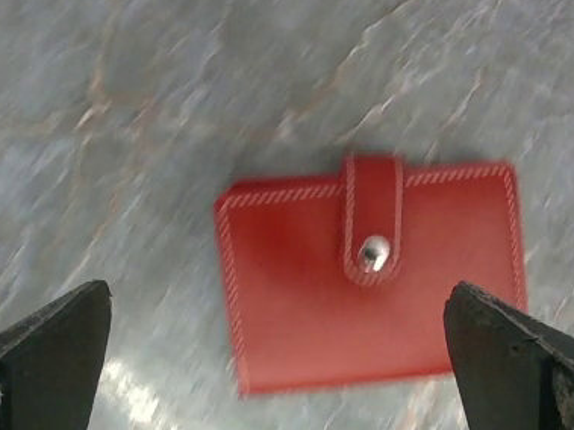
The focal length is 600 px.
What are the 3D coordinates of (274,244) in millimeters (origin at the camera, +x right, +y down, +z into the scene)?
(-4, 10, 203)

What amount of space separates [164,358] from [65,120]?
0.311ft

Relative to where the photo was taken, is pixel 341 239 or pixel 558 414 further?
pixel 341 239

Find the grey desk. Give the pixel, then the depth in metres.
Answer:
(31,43), 0.210 metres

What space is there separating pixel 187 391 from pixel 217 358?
0.018 meters

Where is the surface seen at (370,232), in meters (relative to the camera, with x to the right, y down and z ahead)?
(0.028, 0.006, 0.199)

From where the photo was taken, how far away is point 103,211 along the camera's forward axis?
21.7 centimetres

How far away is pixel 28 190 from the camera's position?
21.5 cm

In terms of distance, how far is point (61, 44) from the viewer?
0.689 ft

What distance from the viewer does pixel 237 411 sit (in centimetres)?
22.6

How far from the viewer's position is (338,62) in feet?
0.704

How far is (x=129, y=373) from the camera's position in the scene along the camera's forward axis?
0.223 metres

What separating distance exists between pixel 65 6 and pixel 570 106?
7.32 inches

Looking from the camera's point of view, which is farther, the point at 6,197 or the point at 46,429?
the point at 6,197

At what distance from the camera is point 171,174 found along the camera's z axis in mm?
216

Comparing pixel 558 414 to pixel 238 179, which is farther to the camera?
pixel 238 179

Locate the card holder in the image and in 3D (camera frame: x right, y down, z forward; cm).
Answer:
(302, 317), at (0.5, 3.6, 20.6)

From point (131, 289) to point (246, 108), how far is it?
7.9 cm

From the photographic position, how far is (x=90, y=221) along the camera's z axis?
21.7 centimetres
